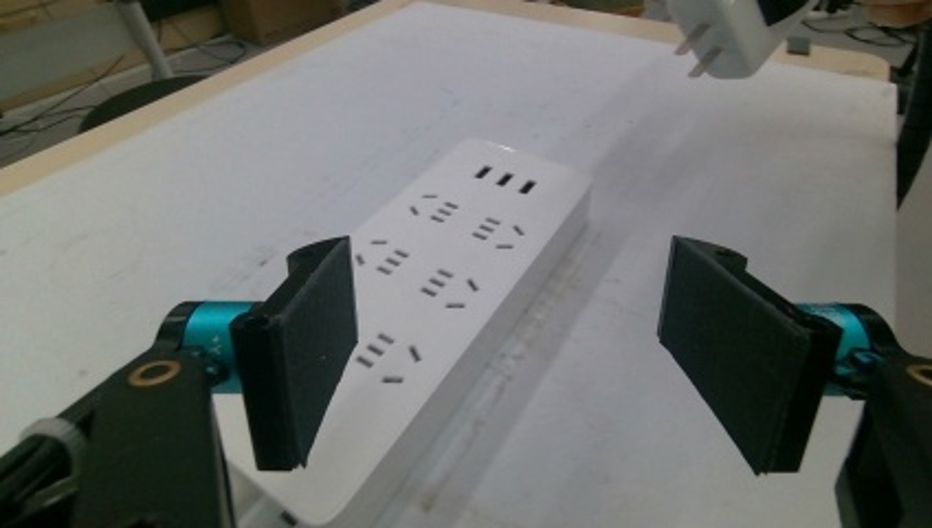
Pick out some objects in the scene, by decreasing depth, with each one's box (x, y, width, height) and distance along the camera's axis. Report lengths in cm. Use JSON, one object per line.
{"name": "black chair", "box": [79, 75, 125, 57], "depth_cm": 93.6}
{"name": "white power strip", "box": [215, 141, 376, 387], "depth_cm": 21.8}

